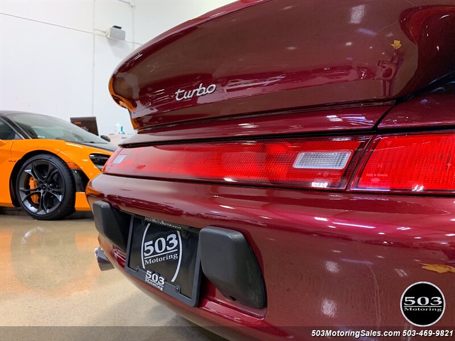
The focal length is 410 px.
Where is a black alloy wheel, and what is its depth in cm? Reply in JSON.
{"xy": [46, 187], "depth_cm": 331.0}
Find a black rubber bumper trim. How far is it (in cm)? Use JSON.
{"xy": [232, 266], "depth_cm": 87.2}
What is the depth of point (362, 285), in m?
0.746
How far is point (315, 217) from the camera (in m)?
0.785
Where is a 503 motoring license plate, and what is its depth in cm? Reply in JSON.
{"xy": [165, 257], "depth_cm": 111.2}
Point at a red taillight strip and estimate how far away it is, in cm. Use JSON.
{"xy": [245, 162], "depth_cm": 96.9}
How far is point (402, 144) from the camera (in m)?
0.802
